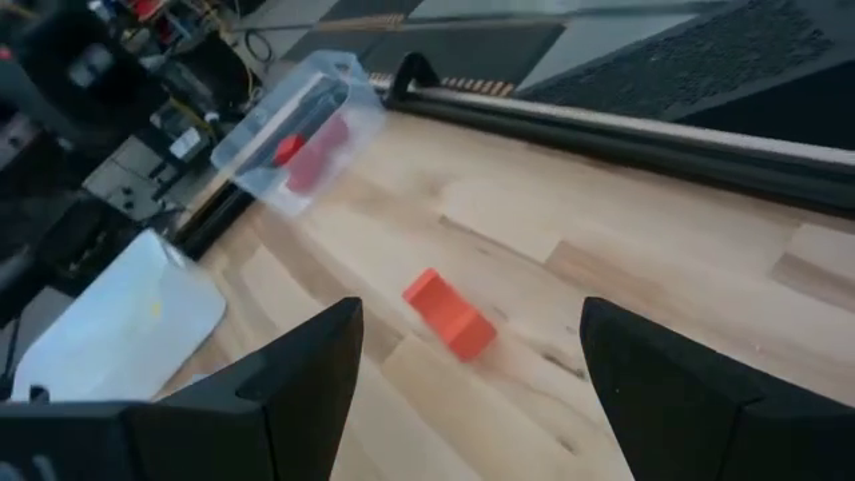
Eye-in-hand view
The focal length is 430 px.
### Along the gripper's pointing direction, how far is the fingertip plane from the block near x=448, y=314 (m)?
0.168

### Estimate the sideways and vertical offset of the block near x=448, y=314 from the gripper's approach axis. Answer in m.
left by 0.001 / down by 0.097

